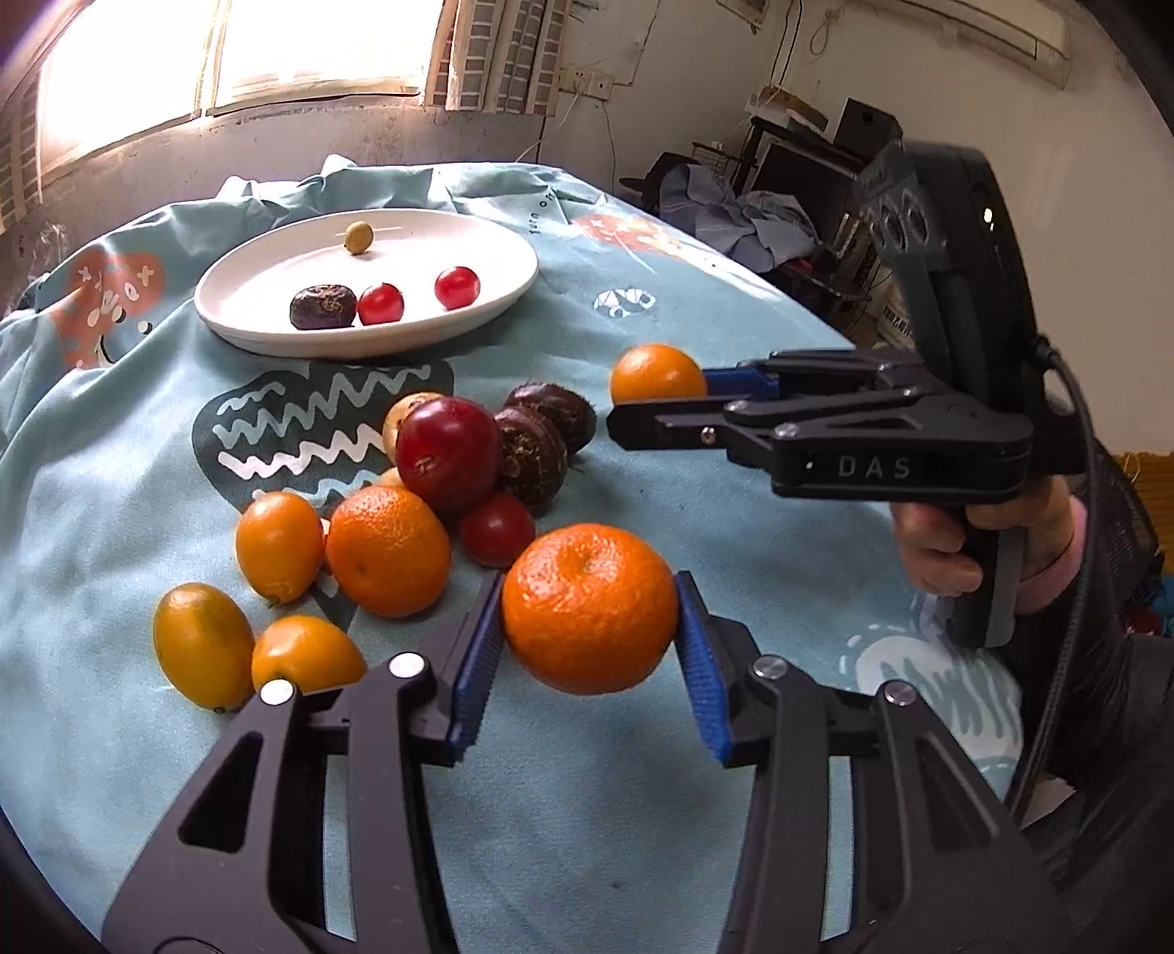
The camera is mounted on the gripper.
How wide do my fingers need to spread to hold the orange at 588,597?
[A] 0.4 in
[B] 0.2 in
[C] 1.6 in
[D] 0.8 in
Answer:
[C]
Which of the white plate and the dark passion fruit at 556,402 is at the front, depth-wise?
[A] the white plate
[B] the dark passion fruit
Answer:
[B]
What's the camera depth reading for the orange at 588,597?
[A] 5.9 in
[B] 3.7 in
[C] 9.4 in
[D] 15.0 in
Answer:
[B]
